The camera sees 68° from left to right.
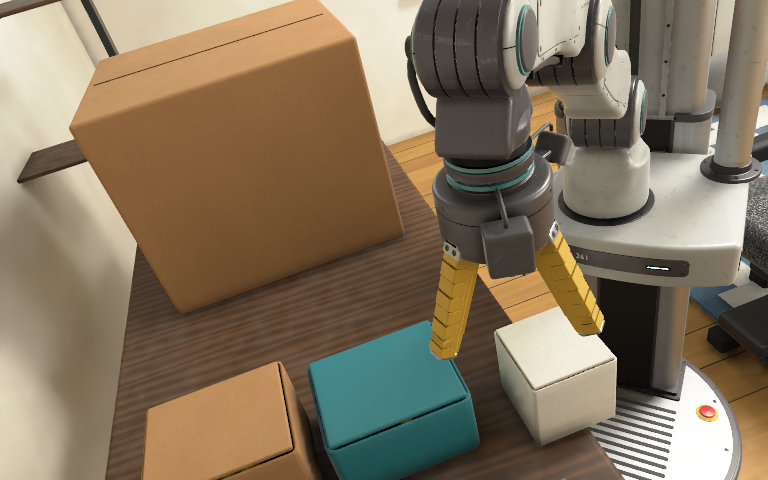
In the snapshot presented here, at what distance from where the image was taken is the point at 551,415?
82.6cm

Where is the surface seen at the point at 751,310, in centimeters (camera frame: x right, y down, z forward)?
(109.4, 21.0, 171.0)

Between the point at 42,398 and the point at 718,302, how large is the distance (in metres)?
2.002

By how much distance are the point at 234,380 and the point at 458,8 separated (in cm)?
71.3

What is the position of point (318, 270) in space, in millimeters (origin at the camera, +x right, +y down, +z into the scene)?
(-152, 71, 1330)

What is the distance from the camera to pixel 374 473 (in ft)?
2.757

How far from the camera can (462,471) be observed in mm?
858

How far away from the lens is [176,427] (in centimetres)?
84.1

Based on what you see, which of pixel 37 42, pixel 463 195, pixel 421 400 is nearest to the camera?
pixel 463 195

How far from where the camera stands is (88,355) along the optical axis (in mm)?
1641

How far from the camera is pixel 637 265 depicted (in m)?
0.887

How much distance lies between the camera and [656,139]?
41.14 inches

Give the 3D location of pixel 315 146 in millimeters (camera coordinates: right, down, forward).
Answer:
(-140, -192, 1178)

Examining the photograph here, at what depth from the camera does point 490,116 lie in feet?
1.195

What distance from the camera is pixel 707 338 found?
1.800m

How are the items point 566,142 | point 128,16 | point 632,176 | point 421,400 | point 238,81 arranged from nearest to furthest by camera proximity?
point 566,142, point 421,400, point 632,176, point 238,81, point 128,16

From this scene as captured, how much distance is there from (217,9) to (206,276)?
193.8cm

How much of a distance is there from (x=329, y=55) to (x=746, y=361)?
154.1 cm

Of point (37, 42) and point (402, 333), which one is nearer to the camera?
point (402, 333)

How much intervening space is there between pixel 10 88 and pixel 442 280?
72.07 inches

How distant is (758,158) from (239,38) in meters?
1.431

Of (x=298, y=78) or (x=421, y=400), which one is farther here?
(x=298, y=78)

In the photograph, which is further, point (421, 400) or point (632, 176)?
point (632, 176)
